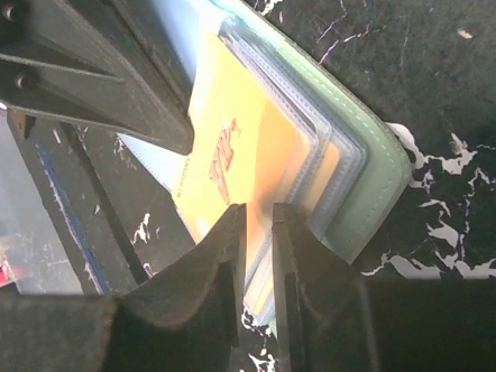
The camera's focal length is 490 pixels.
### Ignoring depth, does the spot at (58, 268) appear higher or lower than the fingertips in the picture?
lower

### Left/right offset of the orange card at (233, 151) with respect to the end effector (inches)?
left by 0.1

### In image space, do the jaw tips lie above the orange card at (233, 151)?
no

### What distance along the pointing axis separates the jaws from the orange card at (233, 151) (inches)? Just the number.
0.9

